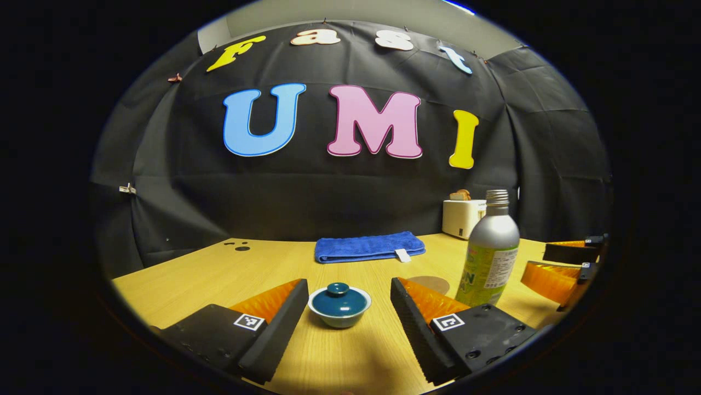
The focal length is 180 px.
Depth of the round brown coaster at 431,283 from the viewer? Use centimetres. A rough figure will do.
Around 28 cm
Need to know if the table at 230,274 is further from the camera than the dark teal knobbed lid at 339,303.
Yes
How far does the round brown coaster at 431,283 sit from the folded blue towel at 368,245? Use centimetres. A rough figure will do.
Around 28 cm
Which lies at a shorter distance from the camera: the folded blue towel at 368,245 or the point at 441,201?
The folded blue towel at 368,245
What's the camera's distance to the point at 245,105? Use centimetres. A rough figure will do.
Around 48 cm
